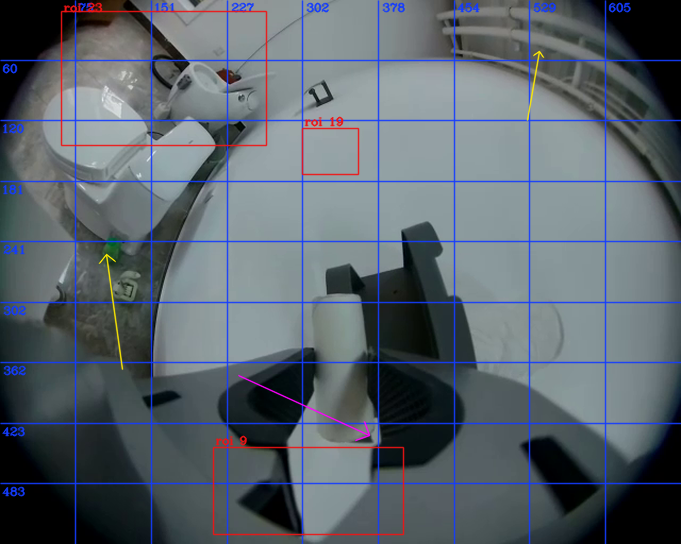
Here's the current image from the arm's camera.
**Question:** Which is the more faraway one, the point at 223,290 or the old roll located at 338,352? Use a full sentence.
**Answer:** Out of the point at 223,290 and the old roll located at 338,352, the one further from the camera is the point at 223,290.

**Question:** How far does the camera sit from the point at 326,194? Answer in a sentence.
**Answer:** The distance between the camera and the point at 326,194 comes out to 28.4 centimetres.

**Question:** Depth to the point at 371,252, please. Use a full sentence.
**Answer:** Along the camera's viewing axis, the point at 371,252 is 20.7 centimetres out.

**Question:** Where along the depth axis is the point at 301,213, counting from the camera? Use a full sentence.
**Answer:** The estimated depth of the point at 301,213 from the camera is 29.1 centimetres.

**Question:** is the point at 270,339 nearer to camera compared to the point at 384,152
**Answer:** Yes.

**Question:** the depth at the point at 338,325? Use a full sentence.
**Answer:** The point at 338,325 lies at roughly 11.0 centimetres from the camera.

